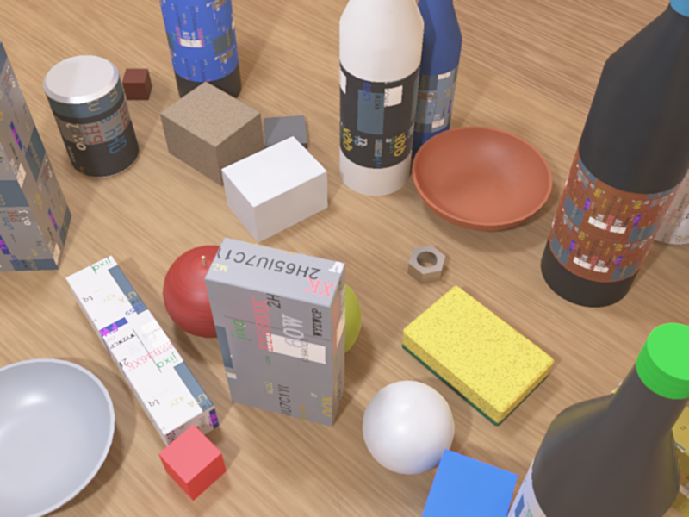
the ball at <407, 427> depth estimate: 57.8 centimeters
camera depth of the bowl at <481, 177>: 83.2 centimeters
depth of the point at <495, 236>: 78.5 centimeters
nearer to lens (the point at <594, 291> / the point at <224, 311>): the point at <224, 311>
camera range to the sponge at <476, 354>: 66.4 centimeters
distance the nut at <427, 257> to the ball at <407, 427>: 22.3 centimeters
